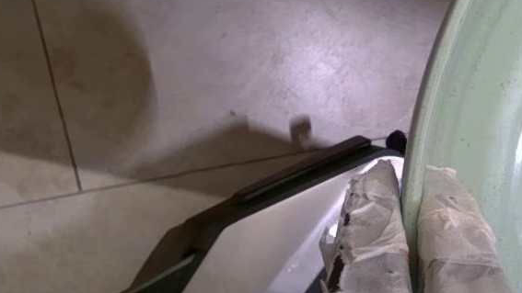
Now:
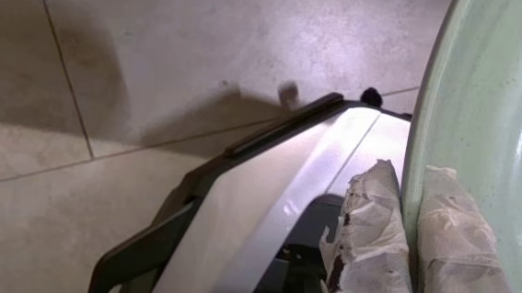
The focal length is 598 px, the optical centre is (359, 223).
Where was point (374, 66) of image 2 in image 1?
[395, 102]
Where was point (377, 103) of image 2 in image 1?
[404, 148]
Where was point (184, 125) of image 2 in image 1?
[185, 158]
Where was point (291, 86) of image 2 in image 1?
[304, 121]
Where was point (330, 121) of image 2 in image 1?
[356, 170]
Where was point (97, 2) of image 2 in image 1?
[96, 19]
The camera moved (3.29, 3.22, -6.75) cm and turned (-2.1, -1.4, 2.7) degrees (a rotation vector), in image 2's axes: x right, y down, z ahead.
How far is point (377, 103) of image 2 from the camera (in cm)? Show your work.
In image 1: (404, 148)
Lens distortion: small
Without the rotation = (404, 148) rotated by (2.1, 1.4, -2.7) degrees = (415, 123)
Parallax in x = 415 - 377 = 38 px
Pixels from centre = 415 - 359 = 56 px
Depth = (focal length * move right - pixels from centre * move ahead) / parallax = (598 * 3.29 - 56 * (-6.75)) / 38 = (1967.42 - (-378)) / 38 = 2345.42 / 38 = 61.7 cm
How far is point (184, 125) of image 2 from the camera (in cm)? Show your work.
In image 1: (185, 158)
Lens distortion: small
Without the rotation = (185, 158) rotated by (2.1, 1.4, -2.7) degrees = (197, 144)
Parallax in y = 144 - 125 = 19 px
Pixels from centre = 144 - 223 = -79 px
Depth = (focal length * move down - pixels from centre * move ahead) / parallax = (598 * 3.22 - (-79) * (-6.75)) / 19 = (1925.56 - 533.25) / 19 = 1392.31 / 19 = 73.3 cm
